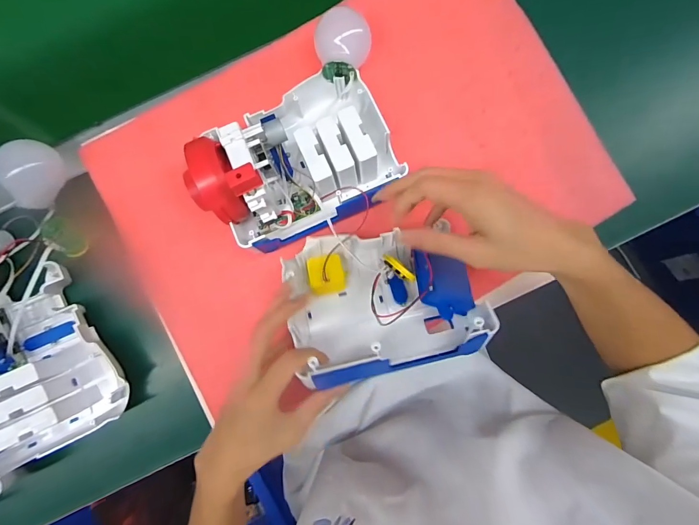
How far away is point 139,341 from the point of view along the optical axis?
0.445 m

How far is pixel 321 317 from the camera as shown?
37.0 cm

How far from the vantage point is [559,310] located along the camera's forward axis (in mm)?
339

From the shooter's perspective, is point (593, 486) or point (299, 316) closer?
point (593, 486)

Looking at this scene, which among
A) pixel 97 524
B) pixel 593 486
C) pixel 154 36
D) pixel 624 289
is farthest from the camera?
pixel 97 524

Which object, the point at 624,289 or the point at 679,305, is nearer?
the point at 624,289

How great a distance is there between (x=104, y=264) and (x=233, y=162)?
0.232 meters

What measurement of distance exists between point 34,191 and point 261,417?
0.351 m

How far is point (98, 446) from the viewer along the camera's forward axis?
0.456 metres

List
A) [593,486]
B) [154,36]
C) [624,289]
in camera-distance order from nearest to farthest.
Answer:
[593,486] → [624,289] → [154,36]

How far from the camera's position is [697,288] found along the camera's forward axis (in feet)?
3.429

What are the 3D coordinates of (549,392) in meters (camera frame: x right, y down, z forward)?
(0.196, 0.127, 0.353)

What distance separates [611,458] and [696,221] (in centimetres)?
95.8

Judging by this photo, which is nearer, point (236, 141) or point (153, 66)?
point (236, 141)

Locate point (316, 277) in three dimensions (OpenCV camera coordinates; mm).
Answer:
(-34, 15, 378)

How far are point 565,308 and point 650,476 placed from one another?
13.6 centimetres

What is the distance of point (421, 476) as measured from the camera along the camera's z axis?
32.9 cm

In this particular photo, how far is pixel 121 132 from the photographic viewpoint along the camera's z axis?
40.4 centimetres

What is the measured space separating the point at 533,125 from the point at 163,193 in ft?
1.384

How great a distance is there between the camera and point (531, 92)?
408 millimetres

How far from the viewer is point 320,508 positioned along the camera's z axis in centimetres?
34.5

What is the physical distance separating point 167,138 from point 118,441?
385 millimetres

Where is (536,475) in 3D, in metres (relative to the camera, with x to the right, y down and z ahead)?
(0.147, 0.167, 0.283)
